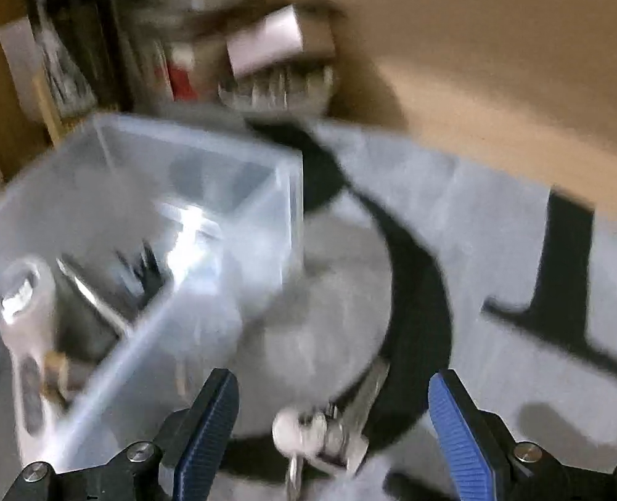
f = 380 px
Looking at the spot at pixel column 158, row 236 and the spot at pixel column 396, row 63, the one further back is the spot at pixel column 396, row 63.
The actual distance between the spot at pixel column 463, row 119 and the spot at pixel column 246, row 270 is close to 26.3 centimeters.
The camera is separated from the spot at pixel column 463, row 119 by 32.0 centimeters.
